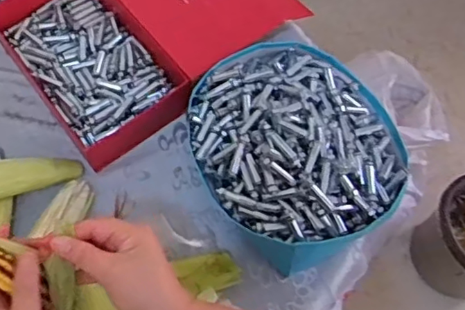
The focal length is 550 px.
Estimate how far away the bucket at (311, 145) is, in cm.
76.2
